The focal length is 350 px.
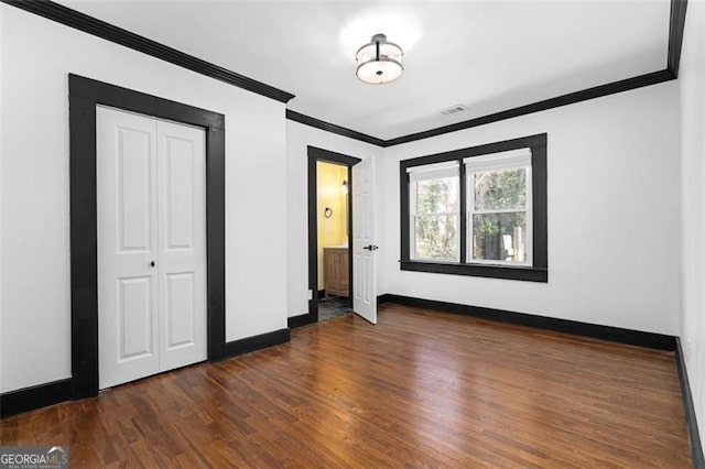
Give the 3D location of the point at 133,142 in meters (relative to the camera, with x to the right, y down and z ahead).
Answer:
(-1.75, -0.73, 2.83)

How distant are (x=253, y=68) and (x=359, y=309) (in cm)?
330

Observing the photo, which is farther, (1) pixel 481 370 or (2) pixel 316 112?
(2) pixel 316 112

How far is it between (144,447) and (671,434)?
9.78 ft

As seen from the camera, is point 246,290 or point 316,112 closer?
point 246,290

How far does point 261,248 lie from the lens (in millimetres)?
3693

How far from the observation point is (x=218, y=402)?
8.08 feet

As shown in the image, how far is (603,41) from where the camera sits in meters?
2.85

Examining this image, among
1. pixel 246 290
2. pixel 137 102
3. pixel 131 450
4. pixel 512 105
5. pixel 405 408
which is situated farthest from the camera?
pixel 512 105

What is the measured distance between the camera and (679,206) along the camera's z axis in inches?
131

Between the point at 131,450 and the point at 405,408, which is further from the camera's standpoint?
the point at 405,408

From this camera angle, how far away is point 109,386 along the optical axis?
267cm

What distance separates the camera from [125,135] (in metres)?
2.78

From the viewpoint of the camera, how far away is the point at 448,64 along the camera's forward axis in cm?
320

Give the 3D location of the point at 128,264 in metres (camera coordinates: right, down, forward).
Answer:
(-1.77, 0.24, 2.79)

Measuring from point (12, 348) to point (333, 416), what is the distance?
2.08m

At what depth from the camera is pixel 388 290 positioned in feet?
19.5

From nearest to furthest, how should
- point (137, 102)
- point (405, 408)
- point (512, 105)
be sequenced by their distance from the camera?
point (405, 408)
point (137, 102)
point (512, 105)

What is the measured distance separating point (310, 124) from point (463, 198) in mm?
2351

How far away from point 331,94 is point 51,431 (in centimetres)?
358

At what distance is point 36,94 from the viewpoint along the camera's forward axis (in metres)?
2.36

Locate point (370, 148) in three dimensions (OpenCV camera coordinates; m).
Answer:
(0.29, -1.39, 5.70)

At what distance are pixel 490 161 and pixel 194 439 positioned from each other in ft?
14.5
